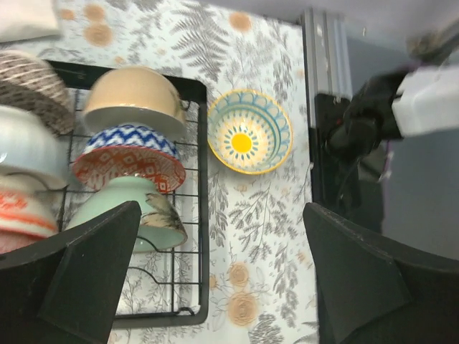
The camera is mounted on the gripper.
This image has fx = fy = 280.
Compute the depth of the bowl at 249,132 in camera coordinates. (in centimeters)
About 42.4 cm.
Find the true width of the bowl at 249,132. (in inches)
About 4.6 in.
